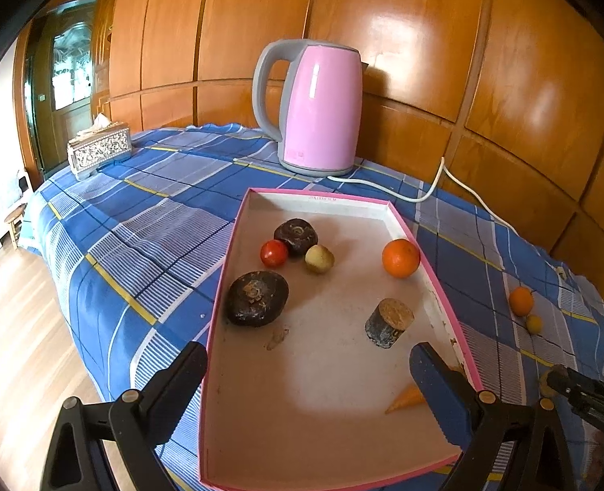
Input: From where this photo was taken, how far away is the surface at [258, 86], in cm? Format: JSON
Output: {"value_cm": 33.6}
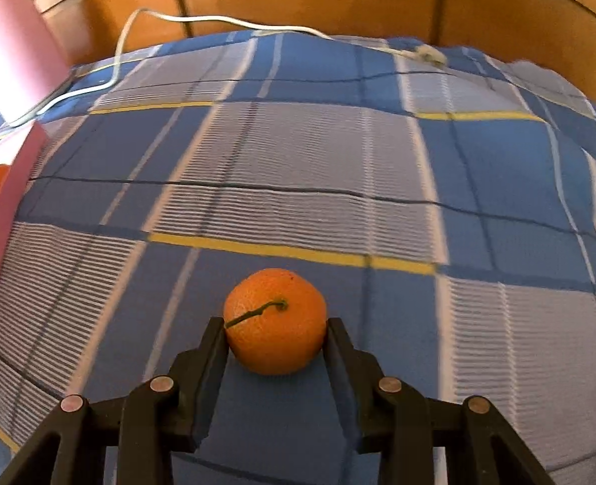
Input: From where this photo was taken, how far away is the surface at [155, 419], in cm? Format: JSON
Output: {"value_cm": 5.9}
